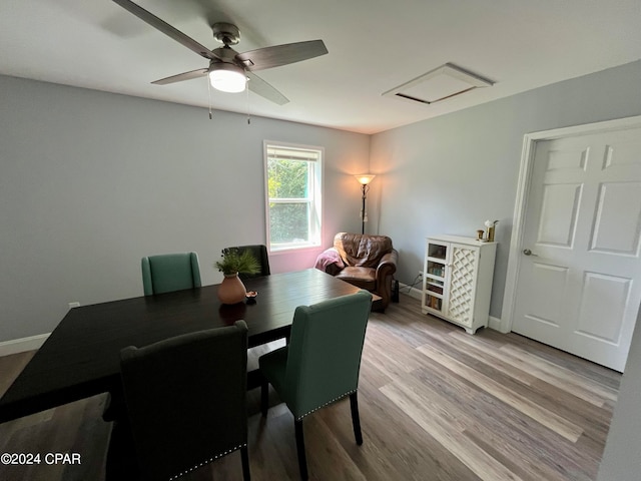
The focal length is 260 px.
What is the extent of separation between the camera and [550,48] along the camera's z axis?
5.82 ft

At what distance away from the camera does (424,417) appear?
69.3 inches

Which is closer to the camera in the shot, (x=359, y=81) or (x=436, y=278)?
(x=359, y=81)

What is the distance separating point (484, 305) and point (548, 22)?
8.11ft

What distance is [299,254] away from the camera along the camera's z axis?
3947 mm

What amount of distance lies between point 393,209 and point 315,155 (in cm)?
147

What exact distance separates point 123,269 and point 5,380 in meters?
1.15

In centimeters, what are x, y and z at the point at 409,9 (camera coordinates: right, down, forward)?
(48, -126, 141)

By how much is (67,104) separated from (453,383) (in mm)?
4190

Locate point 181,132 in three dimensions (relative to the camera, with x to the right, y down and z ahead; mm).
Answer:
(-1567, -1217, 2922)

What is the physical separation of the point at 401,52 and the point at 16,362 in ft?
13.4

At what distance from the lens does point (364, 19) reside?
1497 mm

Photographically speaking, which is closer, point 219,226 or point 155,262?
point 155,262

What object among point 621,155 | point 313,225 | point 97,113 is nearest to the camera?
point 621,155

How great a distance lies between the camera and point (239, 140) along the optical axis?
3.26 metres

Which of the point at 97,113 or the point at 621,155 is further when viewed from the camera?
the point at 97,113

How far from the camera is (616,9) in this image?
1378mm

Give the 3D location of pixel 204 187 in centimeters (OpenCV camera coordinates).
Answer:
(-140, -63, 312)

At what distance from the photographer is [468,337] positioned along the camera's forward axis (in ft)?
9.10

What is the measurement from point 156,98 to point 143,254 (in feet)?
5.48

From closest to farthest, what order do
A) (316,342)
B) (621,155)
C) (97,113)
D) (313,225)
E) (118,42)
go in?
1. (316,342)
2. (118,42)
3. (621,155)
4. (97,113)
5. (313,225)

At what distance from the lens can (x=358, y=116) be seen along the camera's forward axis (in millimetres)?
3346

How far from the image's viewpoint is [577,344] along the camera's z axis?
240cm
